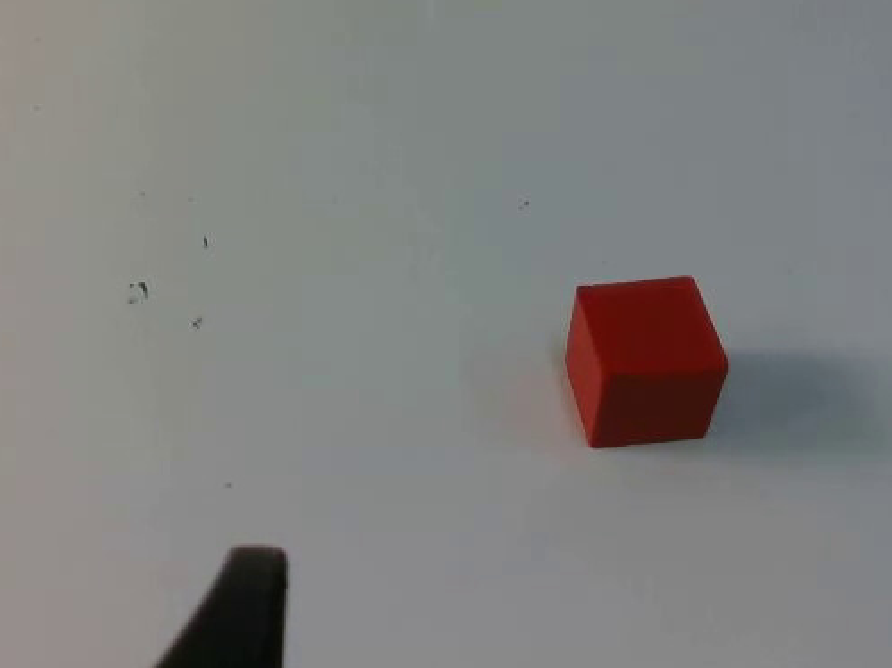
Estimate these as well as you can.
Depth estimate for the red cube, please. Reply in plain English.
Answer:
The camera is 17.0 inches from the red cube.
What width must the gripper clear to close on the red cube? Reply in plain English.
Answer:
roughly 2.7 inches
